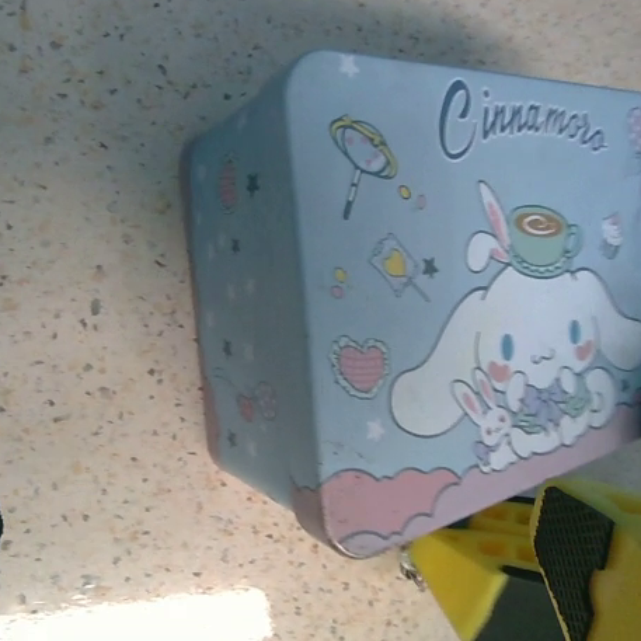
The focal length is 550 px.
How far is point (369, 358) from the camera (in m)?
0.140
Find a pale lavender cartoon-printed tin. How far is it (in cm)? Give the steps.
Location: (429, 247)
Endpoints: (420, 64), (441, 525)
Apparent size = sqrt((441 - 420)^2 + (525 - 64)^2) = 461 px
Actual size ≈ 12.7 cm
Distance from the camera = focal length * actual size / apparent size = 550 * 12.7 / 461 = 15.2 cm
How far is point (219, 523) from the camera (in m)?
0.201
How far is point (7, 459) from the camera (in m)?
0.167
